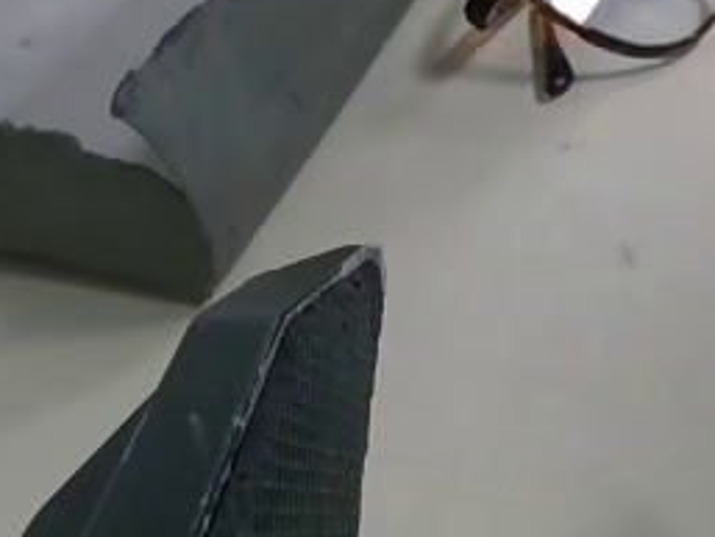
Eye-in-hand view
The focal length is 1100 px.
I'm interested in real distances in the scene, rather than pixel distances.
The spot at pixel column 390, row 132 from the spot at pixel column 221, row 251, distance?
0.045 m
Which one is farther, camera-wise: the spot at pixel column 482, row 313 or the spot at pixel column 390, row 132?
the spot at pixel column 390, row 132
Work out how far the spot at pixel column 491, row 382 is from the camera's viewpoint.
0.167 m
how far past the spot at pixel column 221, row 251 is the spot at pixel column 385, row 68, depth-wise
0.041 m
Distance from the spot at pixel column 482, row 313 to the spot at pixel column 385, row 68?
0.074 m
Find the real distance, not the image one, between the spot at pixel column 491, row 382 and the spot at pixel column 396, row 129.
0.067 m
